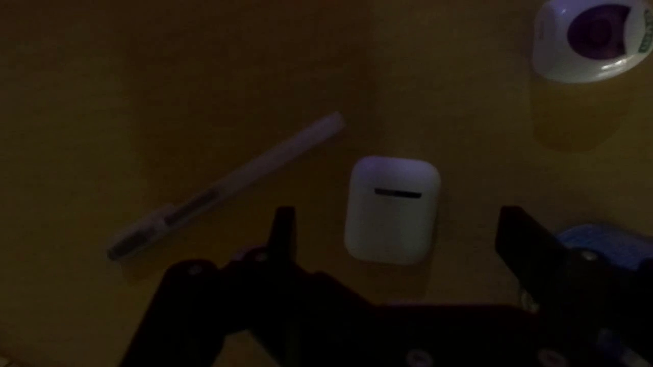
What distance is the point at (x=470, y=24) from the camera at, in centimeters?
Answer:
17.6 centimeters
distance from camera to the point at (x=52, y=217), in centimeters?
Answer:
19.7 centimeters
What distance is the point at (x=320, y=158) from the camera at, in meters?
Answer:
0.190 meters
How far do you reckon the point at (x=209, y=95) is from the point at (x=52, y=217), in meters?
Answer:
0.107 meters
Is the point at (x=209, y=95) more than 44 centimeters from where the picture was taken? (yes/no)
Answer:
no
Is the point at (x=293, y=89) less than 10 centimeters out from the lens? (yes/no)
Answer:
no
